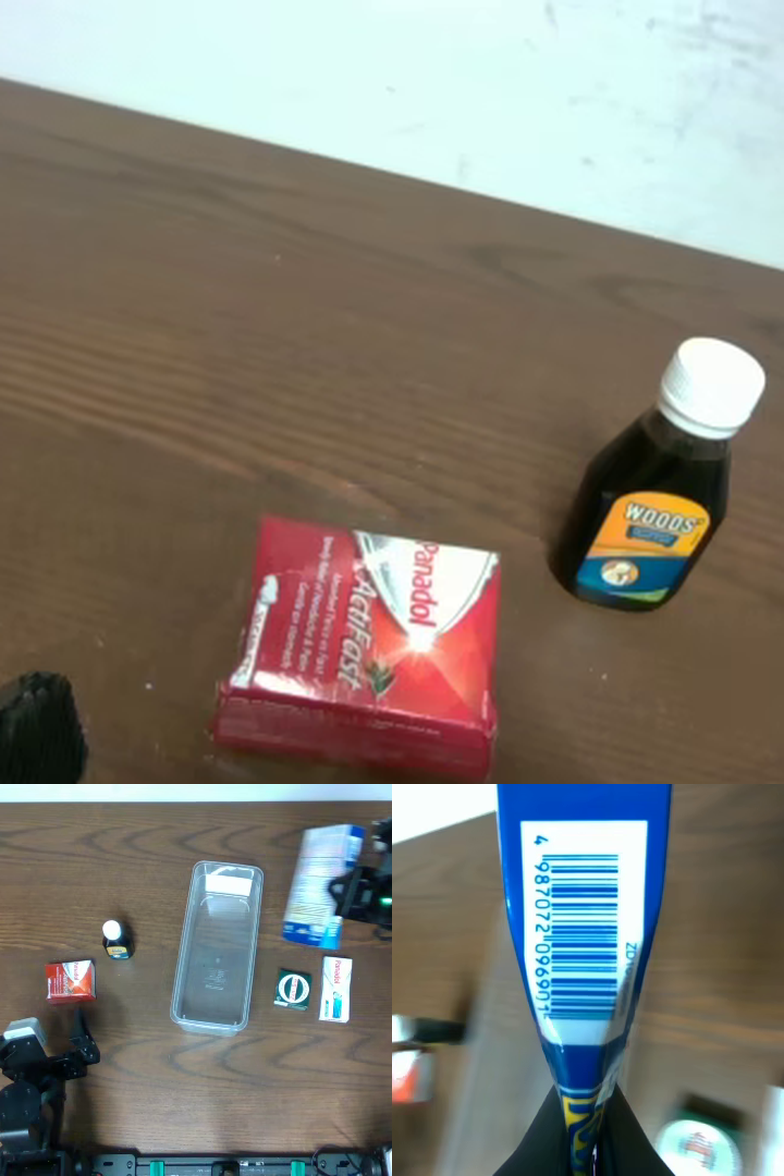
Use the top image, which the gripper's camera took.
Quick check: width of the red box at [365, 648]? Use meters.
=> About 0.077 m
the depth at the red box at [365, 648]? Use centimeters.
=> About 23.8 cm
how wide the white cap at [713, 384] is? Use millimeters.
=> About 29 mm
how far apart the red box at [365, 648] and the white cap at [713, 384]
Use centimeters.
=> About 13.8 cm
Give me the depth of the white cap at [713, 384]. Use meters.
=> About 0.249 m
